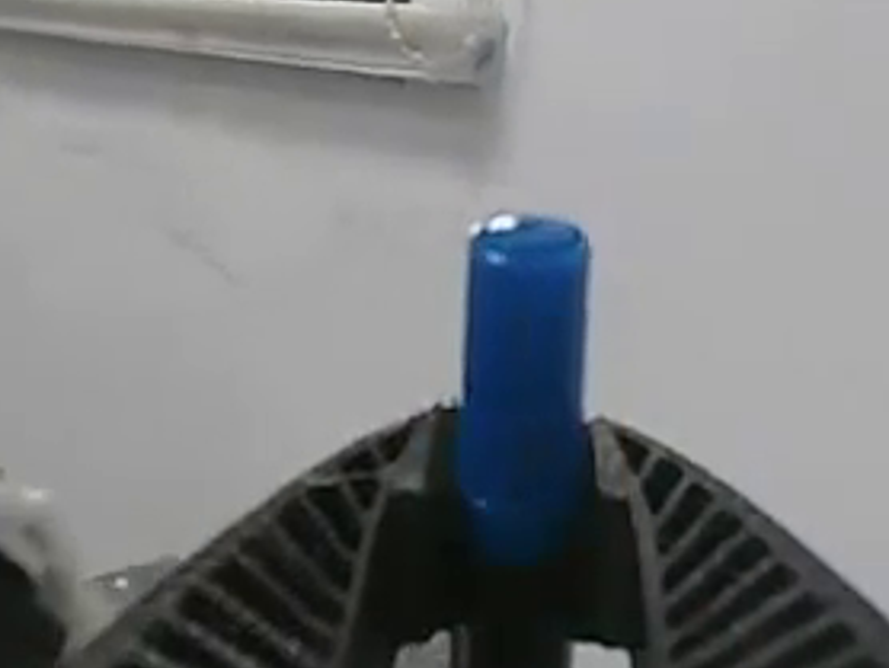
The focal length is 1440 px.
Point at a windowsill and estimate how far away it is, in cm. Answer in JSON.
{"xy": [273, 30], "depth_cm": 83.3}
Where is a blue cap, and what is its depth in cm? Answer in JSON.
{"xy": [519, 452], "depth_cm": 12.0}
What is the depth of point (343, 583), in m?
0.10
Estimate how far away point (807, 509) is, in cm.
59.5
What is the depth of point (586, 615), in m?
0.12
